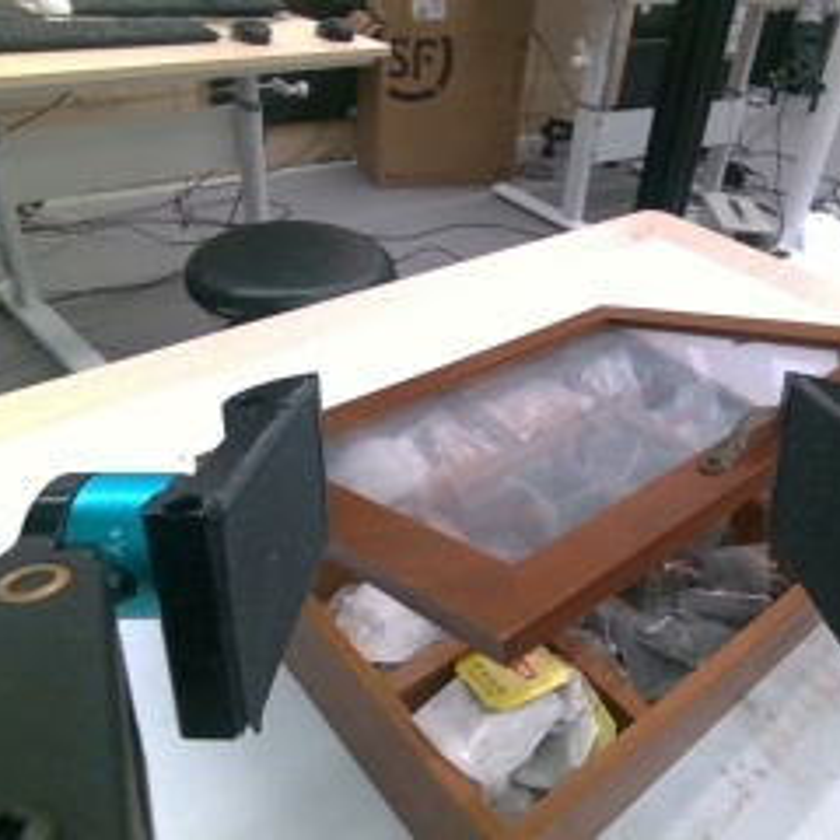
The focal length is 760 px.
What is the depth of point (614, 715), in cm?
25.2
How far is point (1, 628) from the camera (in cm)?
6.3
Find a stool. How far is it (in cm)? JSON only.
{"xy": [274, 267], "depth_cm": 110.0}
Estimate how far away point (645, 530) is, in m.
0.219
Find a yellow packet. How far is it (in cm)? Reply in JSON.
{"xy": [505, 687], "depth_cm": 24.6}
